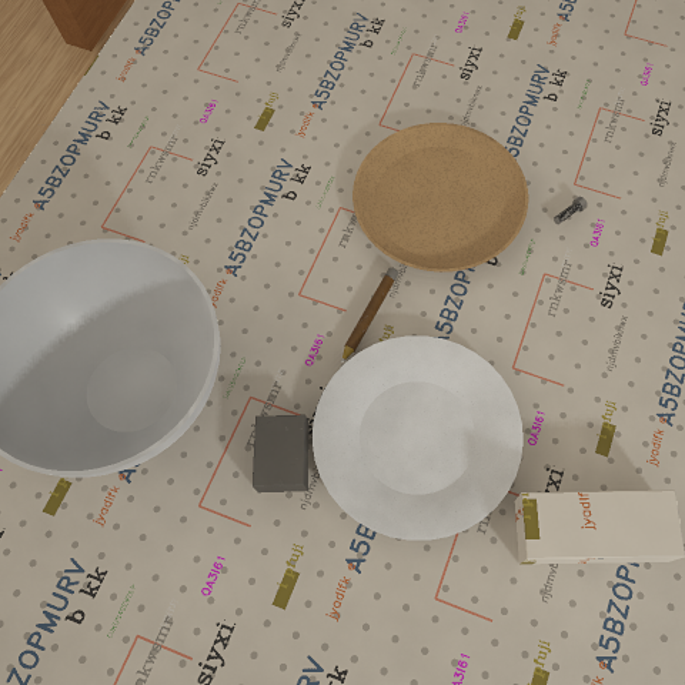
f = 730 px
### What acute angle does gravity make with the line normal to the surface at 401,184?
0°

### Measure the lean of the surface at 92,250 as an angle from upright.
11°

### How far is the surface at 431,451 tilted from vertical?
90°

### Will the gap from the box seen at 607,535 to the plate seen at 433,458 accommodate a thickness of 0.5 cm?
yep

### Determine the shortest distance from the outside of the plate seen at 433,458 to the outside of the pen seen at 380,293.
1.0 cm

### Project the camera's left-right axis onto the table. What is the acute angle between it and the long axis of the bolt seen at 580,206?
36°

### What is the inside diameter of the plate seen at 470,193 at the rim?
14.8 cm

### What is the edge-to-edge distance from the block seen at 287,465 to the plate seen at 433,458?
0.4 cm

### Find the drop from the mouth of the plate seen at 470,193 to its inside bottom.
1.1 cm

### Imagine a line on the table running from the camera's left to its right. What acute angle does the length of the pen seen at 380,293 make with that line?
62°

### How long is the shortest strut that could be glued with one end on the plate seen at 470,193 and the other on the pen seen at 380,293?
0.6 cm

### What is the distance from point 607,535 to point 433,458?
13.7 cm

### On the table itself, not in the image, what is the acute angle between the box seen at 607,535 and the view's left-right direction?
1°

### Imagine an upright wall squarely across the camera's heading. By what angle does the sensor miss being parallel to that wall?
67°

